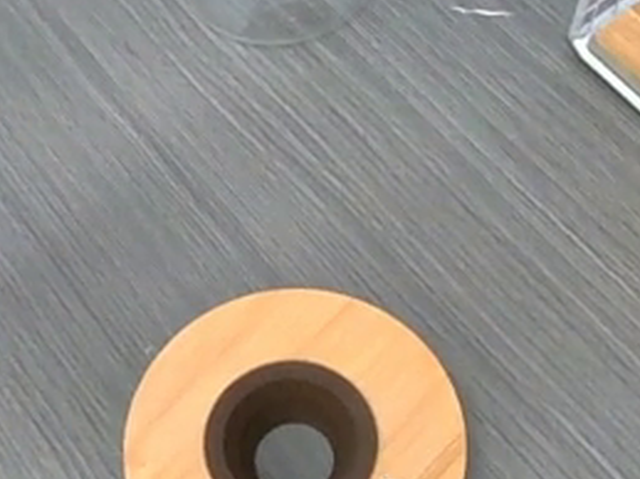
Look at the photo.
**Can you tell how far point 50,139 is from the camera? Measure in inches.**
about 18.7in

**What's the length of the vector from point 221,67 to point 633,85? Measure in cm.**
about 16.6cm

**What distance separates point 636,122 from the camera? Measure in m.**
about 0.461m

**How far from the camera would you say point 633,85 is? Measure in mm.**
about 461mm

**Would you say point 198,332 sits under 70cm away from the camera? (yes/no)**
yes

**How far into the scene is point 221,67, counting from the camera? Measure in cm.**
about 48.6cm

